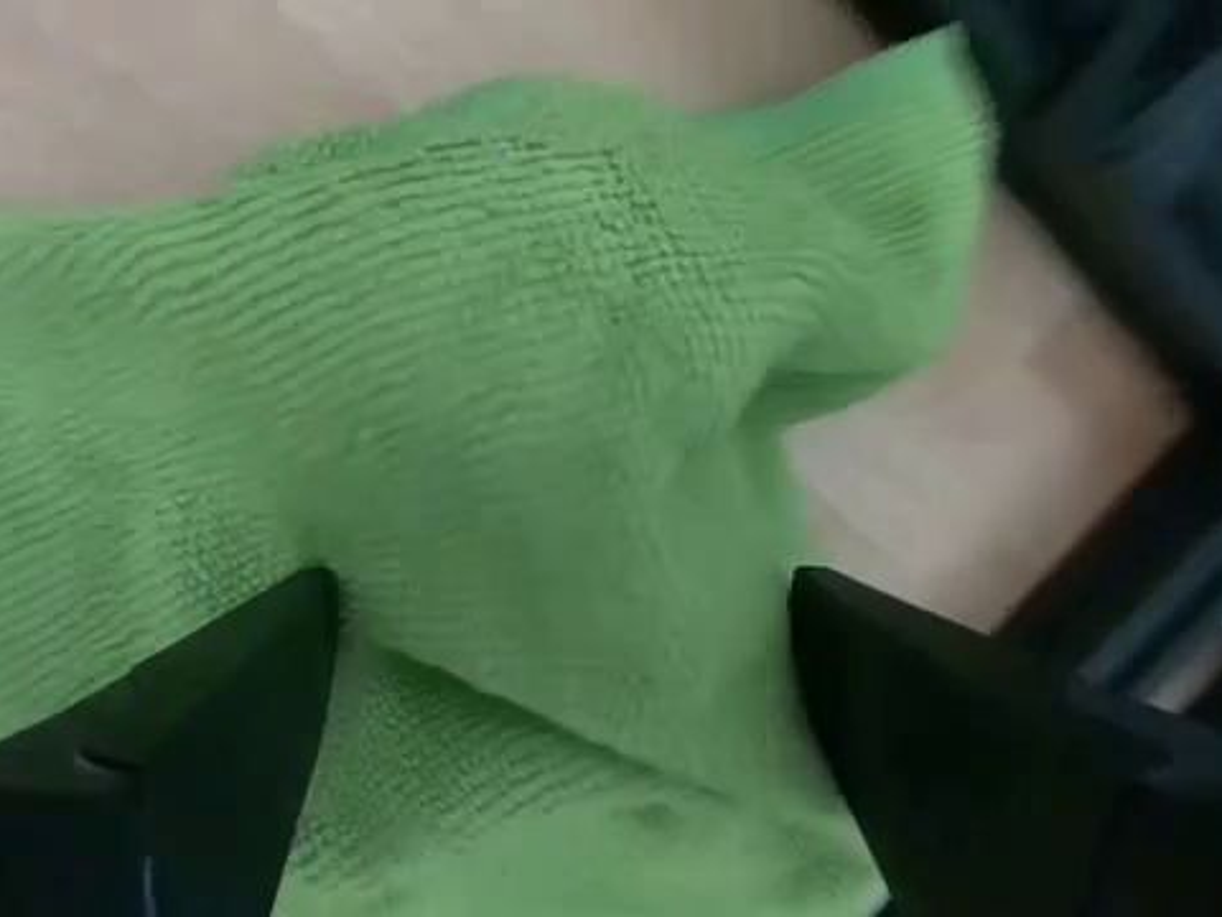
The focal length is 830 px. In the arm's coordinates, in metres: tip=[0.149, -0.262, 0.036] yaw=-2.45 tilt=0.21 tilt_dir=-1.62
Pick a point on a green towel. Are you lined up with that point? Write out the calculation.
Green towel: at (434, 368)
Where the gripper would land: (568, 602)
Offset right in the image ≈ -0.017 m
Offset up in the image ≈ 0.031 m
Image right, in the arm's axes = (cos(yaw), sin(yaw)) = (cos(-2.45), sin(-2.45)) = (-0.770, -0.638)
Image up, in the arm's axes = (-sin(yaw), cos(yaw)) = (0.638, -0.770)
Move = offset right × image right + offset up × image up = -0.017 × (-0.770, -0.638) + 0.031 × (0.638, -0.770) = (0.033, -0.013) m
Target = tip + move = (0.149, -0.262) + (0.033, -0.013) = (0.182, -0.275) m
Length of the move = √(0.033² + (-0.013)²) = 0.035 m
Lined up (within 0.02 m)? 0.035 ≥ 0.02, so no
